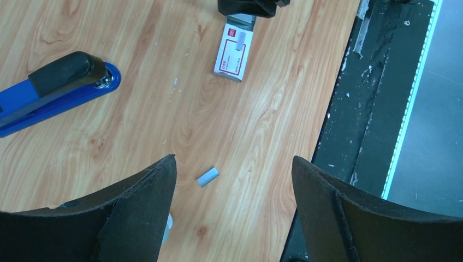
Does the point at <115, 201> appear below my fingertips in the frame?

Yes.

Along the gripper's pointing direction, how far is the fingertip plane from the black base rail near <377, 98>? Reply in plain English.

The forward offset of the black base rail near <377, 98> from the gripper's fingertips along the gripper's axis is 18.0 cm.

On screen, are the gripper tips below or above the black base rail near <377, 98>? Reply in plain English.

The gripper tips appear below the black base rail near <377, 98> in the picture.

